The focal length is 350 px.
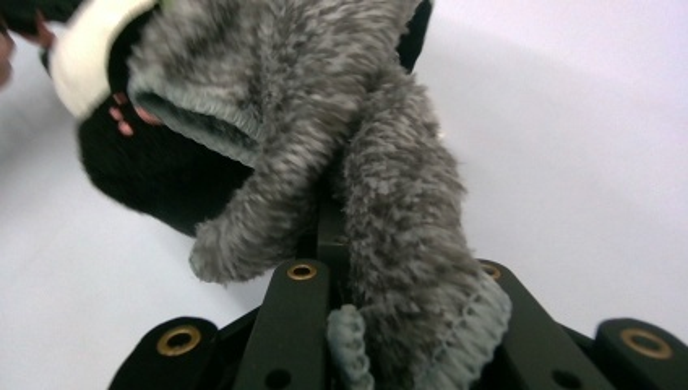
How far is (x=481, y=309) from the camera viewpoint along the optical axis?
0.197 ft

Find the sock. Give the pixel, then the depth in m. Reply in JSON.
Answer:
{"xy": [325, 98], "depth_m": 0.088}

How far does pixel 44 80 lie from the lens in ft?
1.181

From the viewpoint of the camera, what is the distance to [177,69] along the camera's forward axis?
4.38 inches

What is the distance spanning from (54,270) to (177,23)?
25.8cm

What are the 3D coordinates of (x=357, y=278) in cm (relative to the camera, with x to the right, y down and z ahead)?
(0.3, 1.8, 7.8)

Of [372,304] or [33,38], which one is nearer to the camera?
[372,304]

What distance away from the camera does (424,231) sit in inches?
2.70

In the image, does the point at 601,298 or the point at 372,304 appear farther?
the point at 601,298

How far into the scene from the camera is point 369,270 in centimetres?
7.4

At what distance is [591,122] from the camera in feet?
0.694

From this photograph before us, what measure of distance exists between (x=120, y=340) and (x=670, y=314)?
313 mm

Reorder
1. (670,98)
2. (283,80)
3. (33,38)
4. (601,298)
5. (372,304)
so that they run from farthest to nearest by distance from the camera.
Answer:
(33,38) → (670,98) → (601,298) → (283,80) → (372,304)

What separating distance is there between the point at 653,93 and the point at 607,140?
4.2 cm

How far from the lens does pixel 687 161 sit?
0.191 metres

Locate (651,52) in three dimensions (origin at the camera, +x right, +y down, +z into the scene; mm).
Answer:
(192, -88, 219)

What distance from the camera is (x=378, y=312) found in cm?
6.8
